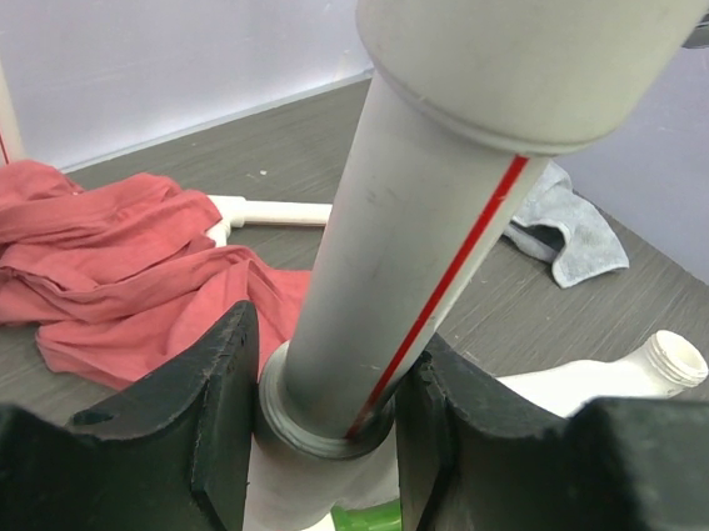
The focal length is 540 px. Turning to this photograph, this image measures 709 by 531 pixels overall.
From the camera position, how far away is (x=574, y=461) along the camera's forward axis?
0.04 m

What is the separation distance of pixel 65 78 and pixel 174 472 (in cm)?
58.6

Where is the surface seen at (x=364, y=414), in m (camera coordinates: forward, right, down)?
(0.113, 0.002, 0.031)

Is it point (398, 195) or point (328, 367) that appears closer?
point (398, 195)

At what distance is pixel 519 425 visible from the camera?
0.07 metres

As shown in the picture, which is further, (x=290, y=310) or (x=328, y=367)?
(x=290, y=310)

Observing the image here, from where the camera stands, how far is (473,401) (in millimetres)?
83

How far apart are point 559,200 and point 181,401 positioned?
2.293 ft

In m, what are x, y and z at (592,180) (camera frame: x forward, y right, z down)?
(0.810, 0.350, -0.126)

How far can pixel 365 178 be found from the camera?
74 mm

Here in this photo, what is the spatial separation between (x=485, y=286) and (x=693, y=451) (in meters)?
0.61

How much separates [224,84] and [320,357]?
2.179 feet

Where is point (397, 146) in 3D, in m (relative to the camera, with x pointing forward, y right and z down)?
(0.067, 0.005, -0.015)

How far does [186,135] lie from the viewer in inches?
26.51

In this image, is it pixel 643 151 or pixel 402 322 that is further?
pixel 643 151

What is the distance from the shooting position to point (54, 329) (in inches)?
16.63

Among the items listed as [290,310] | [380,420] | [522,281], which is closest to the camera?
[380,420]

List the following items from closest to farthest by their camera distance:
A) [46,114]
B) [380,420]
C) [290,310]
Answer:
1. [380,420]
2. [290,310]
3. [46,114]

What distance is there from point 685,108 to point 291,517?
2.435ft

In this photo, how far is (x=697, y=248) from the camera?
75.2 cm

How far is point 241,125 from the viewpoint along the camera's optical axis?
714 mm

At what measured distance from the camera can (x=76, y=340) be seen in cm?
42.3

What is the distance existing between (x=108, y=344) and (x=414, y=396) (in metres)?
0.40
